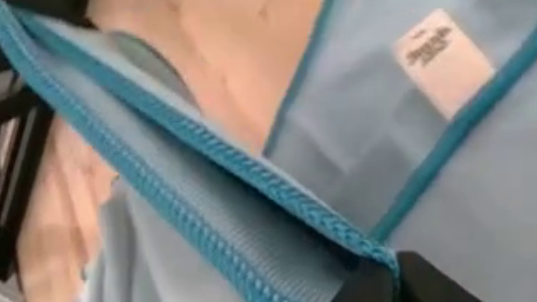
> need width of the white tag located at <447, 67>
I'd say 2.4 cm.
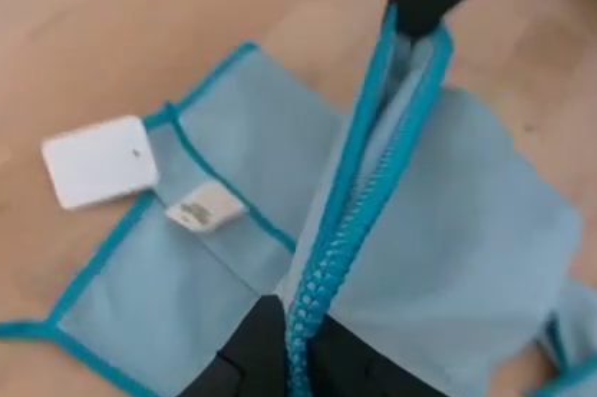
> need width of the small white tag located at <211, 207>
I'd say 3.0 cm.
